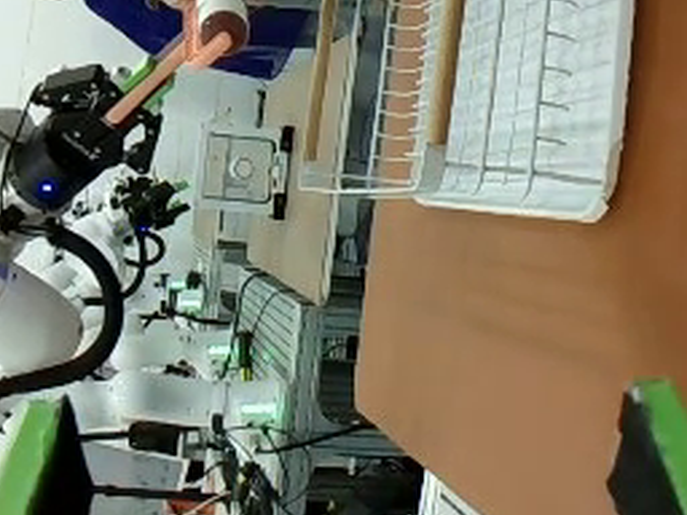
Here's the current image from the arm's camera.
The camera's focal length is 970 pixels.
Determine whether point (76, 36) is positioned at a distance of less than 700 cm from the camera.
yes
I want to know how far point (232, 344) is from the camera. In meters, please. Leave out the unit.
2.528
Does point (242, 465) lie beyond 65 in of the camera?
yes
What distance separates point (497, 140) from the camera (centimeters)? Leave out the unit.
93.6
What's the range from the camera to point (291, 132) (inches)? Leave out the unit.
98.5
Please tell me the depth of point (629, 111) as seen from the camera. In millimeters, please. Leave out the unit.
681
